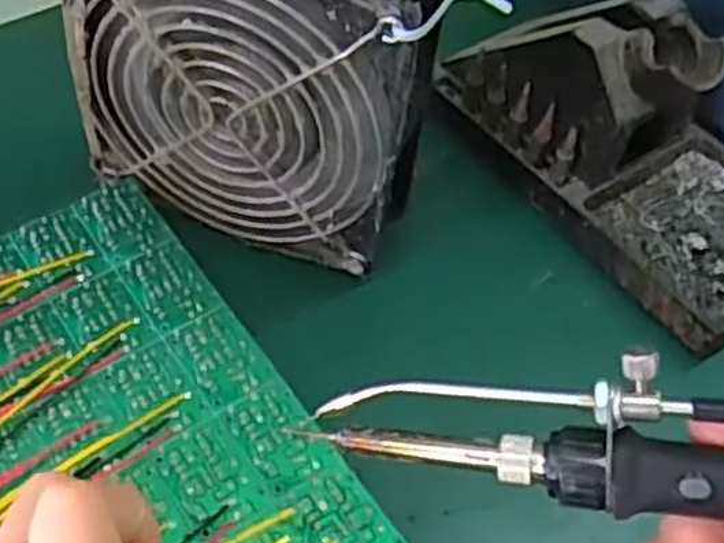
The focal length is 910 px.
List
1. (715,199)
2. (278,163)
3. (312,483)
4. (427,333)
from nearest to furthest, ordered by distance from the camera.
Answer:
(312,483) < (278,163) < (427,333) < (715,199)

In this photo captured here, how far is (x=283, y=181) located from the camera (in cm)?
31.4

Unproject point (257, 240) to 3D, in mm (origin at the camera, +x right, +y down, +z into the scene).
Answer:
(-40, -12, 345)

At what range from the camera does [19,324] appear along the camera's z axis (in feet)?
0.981

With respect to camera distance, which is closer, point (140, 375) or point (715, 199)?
point (140, 375)

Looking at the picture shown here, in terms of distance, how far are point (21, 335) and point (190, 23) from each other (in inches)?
4.68

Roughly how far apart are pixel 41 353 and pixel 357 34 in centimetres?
14.6

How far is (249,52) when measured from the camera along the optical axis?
0.275 m

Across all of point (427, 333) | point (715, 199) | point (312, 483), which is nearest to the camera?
point (312, 483)

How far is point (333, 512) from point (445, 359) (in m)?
0.087

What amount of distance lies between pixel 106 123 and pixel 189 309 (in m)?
0.077

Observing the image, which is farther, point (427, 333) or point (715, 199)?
point (715, 199)

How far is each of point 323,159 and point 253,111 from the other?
0.091 feet

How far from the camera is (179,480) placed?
0.895 ft

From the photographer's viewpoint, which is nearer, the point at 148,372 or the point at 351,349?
the point at 148,372

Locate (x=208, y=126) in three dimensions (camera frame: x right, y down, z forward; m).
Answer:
(-0.052, -0.049, 0.305)

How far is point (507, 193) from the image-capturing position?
370mm

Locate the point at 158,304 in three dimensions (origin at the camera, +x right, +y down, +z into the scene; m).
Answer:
(-0.071, 0.011, 0.310)

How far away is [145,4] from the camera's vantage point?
0.277m

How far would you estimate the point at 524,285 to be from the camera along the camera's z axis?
1.140ft

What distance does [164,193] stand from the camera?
0.337 metres

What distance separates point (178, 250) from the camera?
32.4 centimetres

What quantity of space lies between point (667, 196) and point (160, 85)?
0.203 metres
